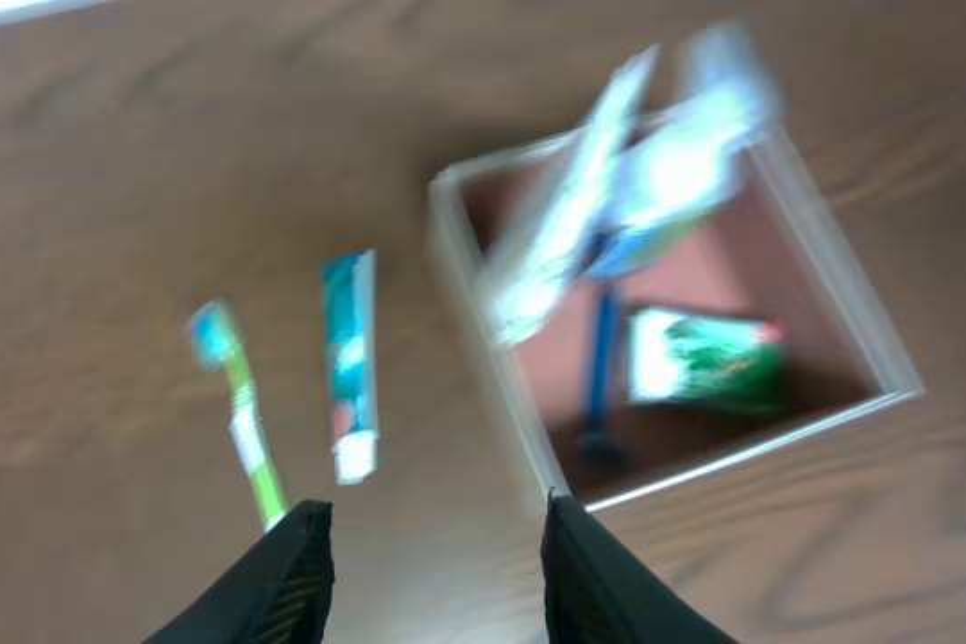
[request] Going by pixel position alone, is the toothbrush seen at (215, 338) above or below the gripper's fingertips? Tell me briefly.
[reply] The toothbrush seen at (215, 338) appears above the gripper's fingertips in the picture.
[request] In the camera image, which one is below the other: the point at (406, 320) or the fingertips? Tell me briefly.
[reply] In the camera image, the fingertips are below the point at (406, 320).
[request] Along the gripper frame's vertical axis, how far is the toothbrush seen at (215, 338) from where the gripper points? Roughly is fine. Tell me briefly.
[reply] It's 104 millimetres down.
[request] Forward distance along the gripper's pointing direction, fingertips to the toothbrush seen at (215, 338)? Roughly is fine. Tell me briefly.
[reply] Still 264 millimetres.
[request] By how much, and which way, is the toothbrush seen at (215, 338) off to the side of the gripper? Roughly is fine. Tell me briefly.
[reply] For the toothbrush seen at (215, 338): 138 millimetres to the left.
